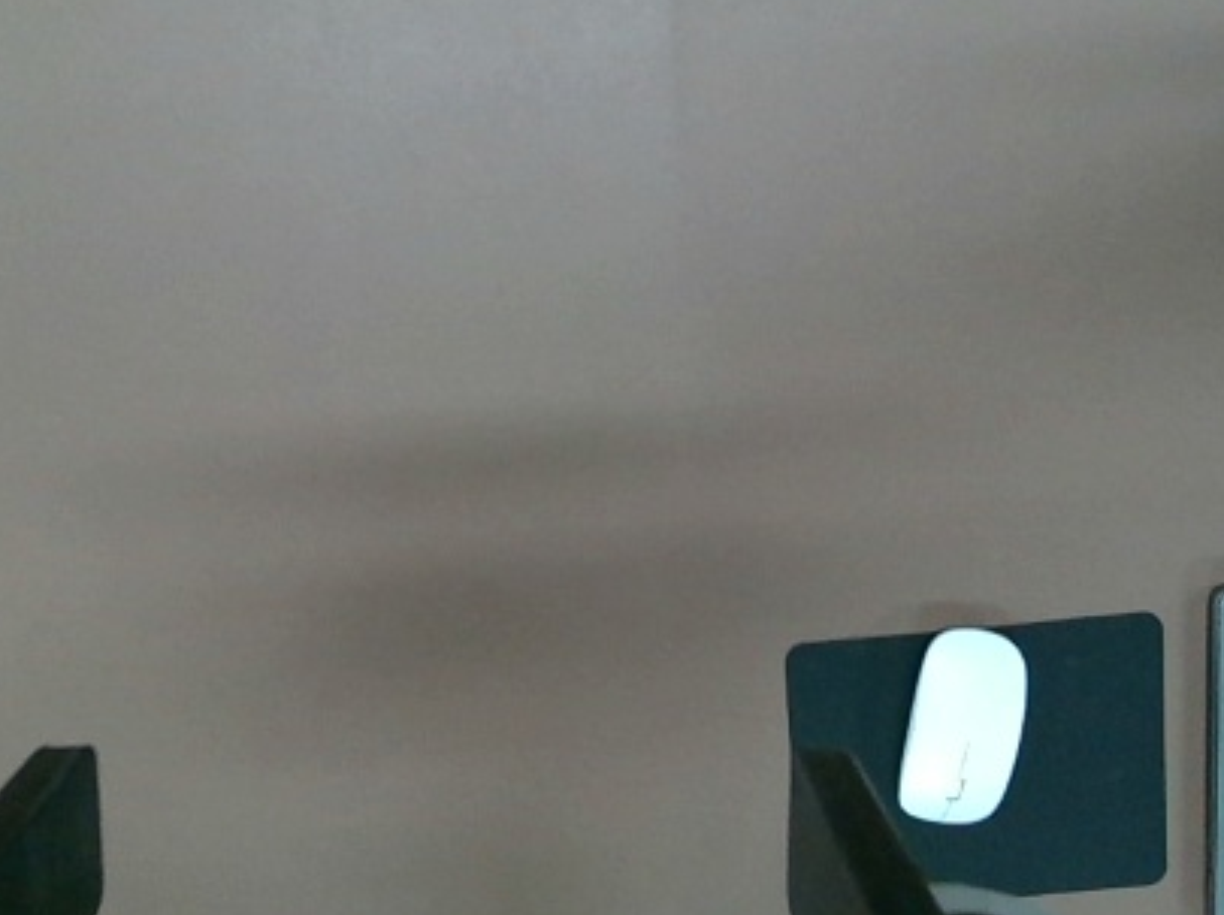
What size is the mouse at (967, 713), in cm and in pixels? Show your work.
True span ~ 10.9 cm
Edges: (946, 822), (984, 633)
Span in the image = sqrt((984 - 946)**2 + (822 - 633)**2) = 193 px
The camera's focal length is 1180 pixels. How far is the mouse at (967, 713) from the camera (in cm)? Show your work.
Distance from the camera = focal length * true span / span in the image = 1180 * 10.9 / 193 = 66.6 cm
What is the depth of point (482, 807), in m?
0.658
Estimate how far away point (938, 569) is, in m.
0.632
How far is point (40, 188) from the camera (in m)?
0.608
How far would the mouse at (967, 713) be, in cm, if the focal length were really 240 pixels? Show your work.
Distance from the camera = focal length * true span / span in the image = 240 * 10.9 / 193 = 13.6 cm
